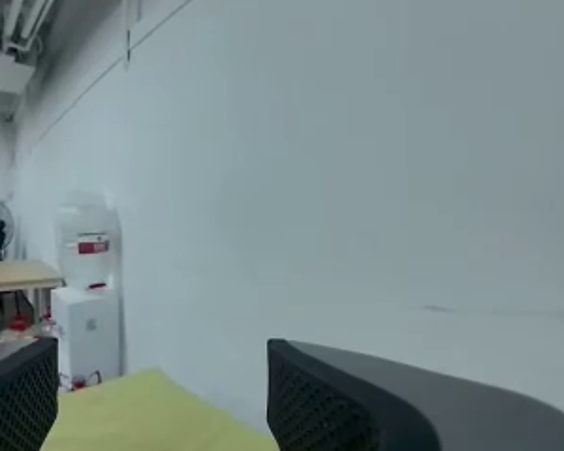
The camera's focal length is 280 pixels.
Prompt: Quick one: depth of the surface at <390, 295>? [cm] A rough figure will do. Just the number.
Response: 66

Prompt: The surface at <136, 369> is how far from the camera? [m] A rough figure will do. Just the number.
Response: 1.17

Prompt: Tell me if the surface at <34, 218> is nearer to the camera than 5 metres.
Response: Yep.

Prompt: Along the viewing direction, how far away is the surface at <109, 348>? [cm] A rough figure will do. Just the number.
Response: 117

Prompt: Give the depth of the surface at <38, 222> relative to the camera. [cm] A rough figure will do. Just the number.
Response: 216

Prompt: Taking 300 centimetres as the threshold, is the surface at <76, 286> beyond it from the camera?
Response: Nope.

